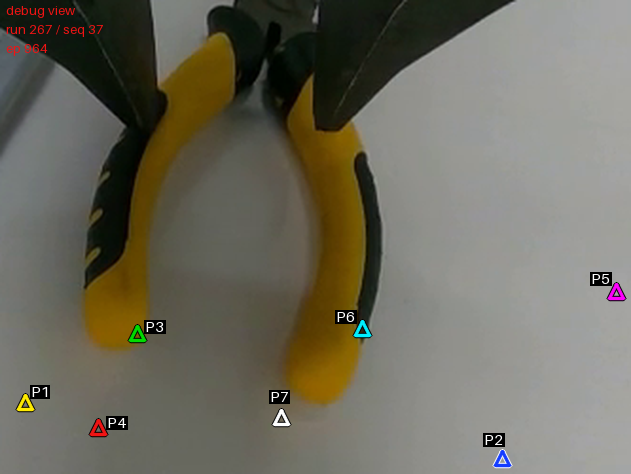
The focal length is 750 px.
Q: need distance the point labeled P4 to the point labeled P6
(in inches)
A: That's roughly 2.1in.
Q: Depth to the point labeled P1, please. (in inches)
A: 4.8in, roughly.
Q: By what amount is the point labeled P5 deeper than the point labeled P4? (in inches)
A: Just about 2.5in.
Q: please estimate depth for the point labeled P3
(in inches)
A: 5.2in or so.
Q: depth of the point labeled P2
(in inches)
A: Depth: 5.8in.
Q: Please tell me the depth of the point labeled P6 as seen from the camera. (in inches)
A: Looks like 5.7in.
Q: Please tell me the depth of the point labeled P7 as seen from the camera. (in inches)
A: 5.4in.
